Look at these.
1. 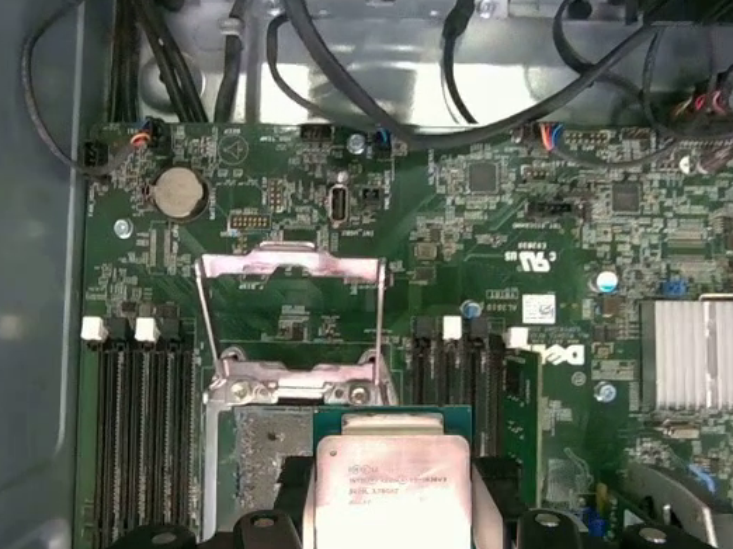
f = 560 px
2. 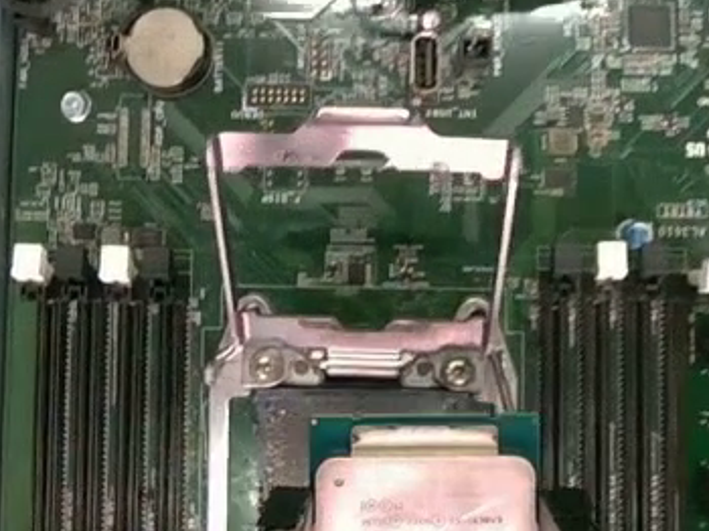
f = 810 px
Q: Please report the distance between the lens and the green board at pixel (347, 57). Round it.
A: 20 cm.
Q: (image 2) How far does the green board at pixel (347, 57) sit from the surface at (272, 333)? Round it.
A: 7 cm.
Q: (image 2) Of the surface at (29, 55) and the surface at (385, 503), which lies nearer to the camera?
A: The surface at (385, 503).
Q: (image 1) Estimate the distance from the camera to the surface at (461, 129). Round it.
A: 23 cm.
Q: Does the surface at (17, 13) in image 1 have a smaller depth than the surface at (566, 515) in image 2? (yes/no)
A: No.
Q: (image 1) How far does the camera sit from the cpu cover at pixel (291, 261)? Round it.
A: 22 cm.
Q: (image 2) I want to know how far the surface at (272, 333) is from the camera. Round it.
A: 20 cm.
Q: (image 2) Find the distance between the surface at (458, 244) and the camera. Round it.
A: 20 cm.
